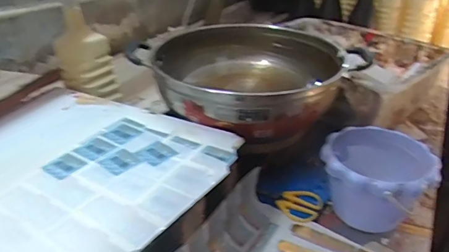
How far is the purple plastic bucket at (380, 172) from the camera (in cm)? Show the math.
Edge pixels: (320, 159), (440, 159)
Physical size ≈ 18.3 cm
Apparent size = 440 − 320 = 120 px
Focal length ≈ 400 px
Distance = focal length × physical size / apparent size = 400 × 18.3 / 120 = 61.0 cm
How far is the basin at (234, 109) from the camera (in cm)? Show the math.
Edge pixels: (126, 48), (330, 106)
Physical size ≈ 38.4 cm
Apparent size = √((330 − 126)² + (106 − 48)²) = 212 px
Distance = focal length × physical size / apparent size = 400 × 38.4 / 212 = 72.5 cm
